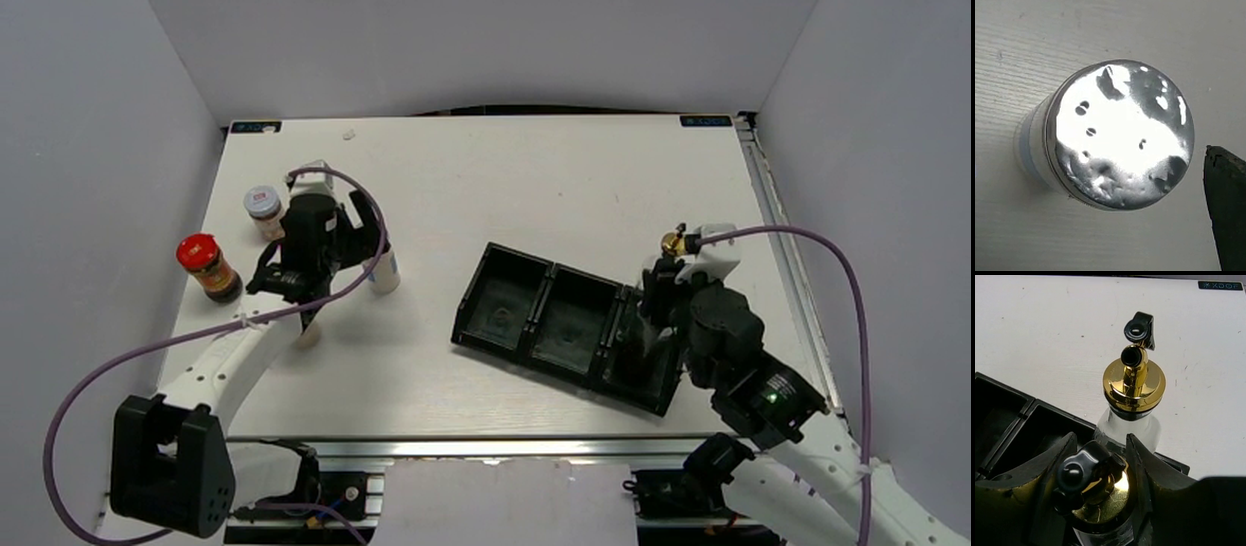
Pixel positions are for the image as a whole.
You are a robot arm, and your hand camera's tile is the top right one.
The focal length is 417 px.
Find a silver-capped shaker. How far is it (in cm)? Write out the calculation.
Position in the image: (1120, 136)
Edge pixels: (1042, 134), (1193, 134)
Size in pixels = 1193 - 1042 = 151 px
Real size ≈ 5.8 cm
Depth = focal length × real size / size in pixels = 417 × 5.8 / 151 = 16.0 cm
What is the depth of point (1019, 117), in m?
0.29
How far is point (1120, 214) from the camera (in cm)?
30.4
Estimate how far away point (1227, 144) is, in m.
0.34
